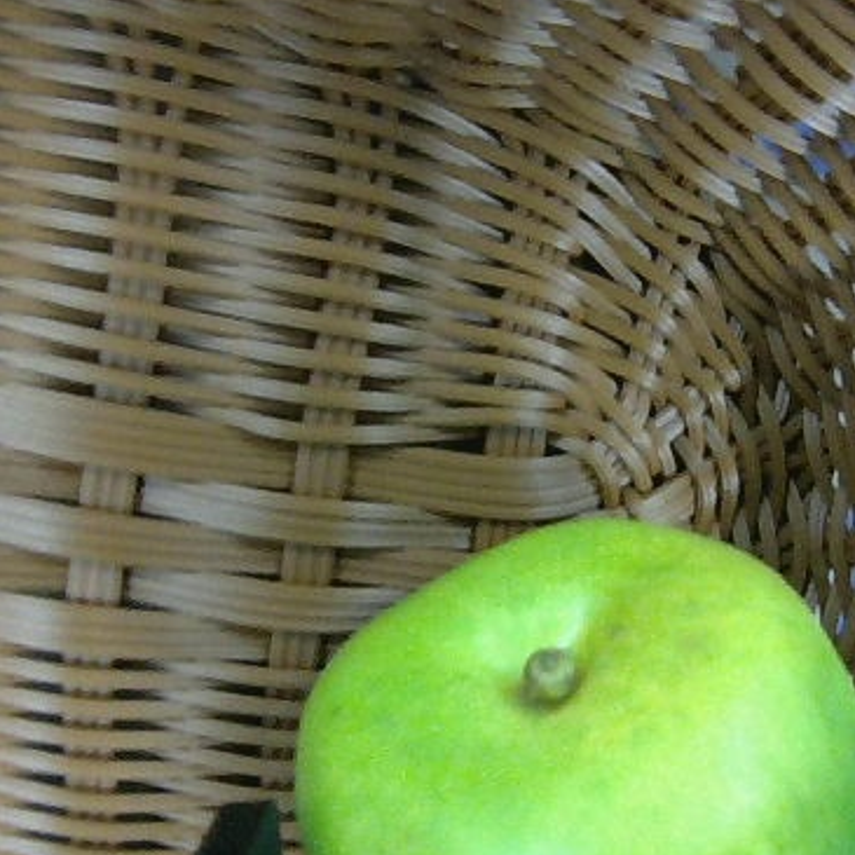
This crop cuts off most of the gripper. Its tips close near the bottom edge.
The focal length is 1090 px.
the apple from gripper fingertips ... 0.03 m
